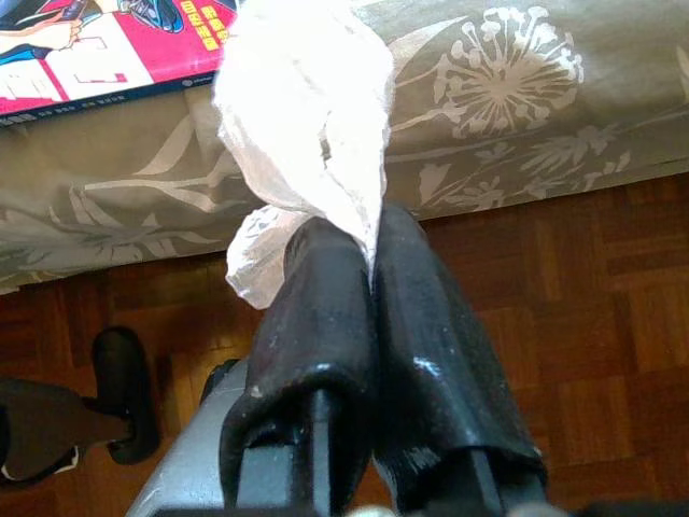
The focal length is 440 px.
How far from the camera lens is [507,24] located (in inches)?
9.66

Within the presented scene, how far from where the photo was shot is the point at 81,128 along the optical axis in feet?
0.781

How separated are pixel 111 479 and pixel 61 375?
182 mm

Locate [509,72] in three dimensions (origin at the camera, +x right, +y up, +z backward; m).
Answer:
(0.100, 0.111, -0.259)

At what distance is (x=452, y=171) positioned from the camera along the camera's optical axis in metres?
0.334

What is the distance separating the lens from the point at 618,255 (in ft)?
2.214

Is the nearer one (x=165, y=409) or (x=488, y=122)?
(x=488, y=122)

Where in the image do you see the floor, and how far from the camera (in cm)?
(560, 312), 68.3 cm

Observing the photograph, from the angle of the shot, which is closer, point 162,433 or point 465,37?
point 465,37

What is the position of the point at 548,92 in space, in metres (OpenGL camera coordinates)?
(0.130, 0.104, -0.271)

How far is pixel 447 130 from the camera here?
27.7cm

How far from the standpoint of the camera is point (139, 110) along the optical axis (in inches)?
9.31

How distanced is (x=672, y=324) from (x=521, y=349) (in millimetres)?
244

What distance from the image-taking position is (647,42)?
0.259m

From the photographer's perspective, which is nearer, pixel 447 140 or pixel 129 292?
pixel 447 140

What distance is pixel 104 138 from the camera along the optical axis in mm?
243

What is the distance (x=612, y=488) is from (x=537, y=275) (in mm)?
377

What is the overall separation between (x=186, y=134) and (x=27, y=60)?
8.0 centimetres
